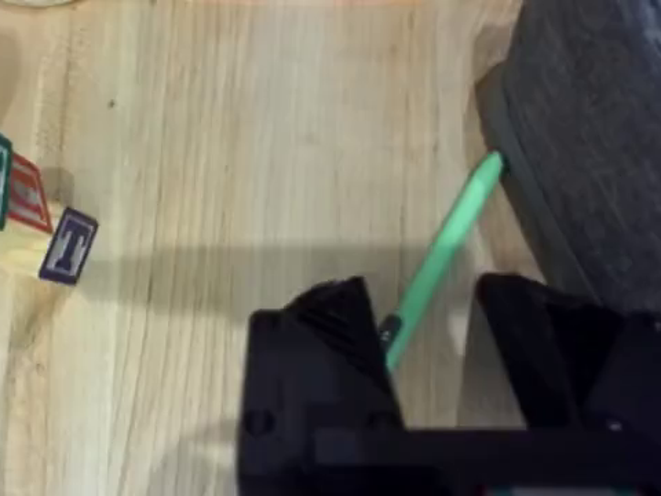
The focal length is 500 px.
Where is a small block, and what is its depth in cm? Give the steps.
Pixel: (68, 254)
Edges: (56, 281), (83, 214)
Size in pixels = √((83 − 56)² + (281 − 214)²) = 72 px
Real size ≈ 2.9 cm
Depth = focal length × real size / size in pixels = 500 × 2.9 / 72 = 20.1 cm
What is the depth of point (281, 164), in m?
0.220
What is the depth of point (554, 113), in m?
0.172
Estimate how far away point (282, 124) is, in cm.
22.3
